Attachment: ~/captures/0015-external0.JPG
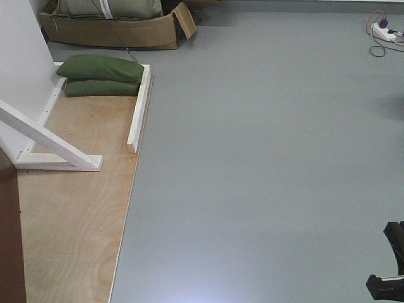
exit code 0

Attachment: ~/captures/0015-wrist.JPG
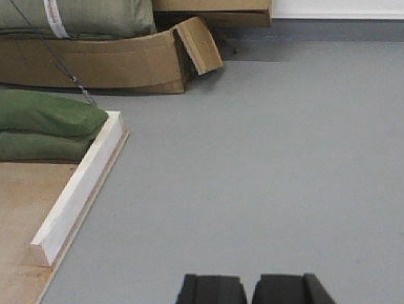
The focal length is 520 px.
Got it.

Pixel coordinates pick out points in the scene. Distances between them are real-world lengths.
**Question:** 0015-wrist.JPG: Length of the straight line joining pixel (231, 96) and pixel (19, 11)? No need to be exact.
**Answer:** 0.8 m

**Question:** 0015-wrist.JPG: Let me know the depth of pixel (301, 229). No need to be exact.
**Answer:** 1.4 m

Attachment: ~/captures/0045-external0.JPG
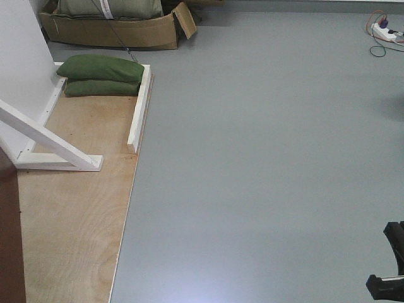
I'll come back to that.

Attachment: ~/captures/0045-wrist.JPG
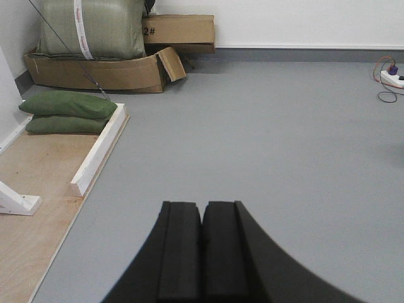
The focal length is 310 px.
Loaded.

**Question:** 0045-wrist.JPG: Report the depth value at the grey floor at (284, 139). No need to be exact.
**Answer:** 1.7 m

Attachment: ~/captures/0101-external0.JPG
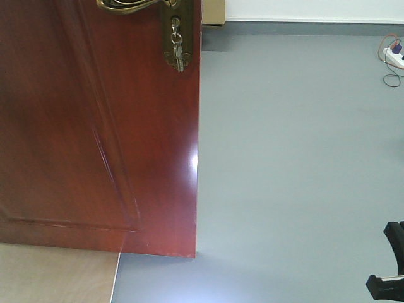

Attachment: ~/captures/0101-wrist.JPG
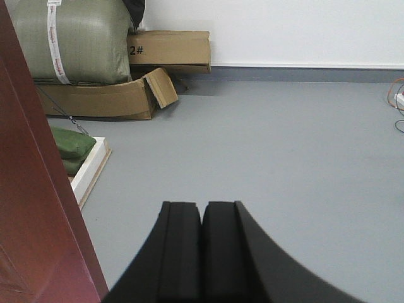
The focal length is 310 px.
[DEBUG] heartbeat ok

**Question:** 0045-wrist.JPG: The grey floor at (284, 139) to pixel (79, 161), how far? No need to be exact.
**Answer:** 1.1 m

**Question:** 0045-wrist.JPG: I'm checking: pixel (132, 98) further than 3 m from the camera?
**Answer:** no

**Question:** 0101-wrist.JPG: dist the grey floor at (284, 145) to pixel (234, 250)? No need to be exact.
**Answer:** 1.6 m

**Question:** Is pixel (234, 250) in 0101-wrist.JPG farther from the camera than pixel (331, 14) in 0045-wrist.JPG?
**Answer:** no

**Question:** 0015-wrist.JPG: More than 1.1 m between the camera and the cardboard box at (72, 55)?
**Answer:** yes

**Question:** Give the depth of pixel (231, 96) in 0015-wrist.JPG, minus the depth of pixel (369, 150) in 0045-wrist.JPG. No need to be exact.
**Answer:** 0.5 m

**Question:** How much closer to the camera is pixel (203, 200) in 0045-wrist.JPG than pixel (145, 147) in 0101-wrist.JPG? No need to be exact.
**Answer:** 0.4 m

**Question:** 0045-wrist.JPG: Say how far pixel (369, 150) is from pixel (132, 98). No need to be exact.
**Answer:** 1.4 m

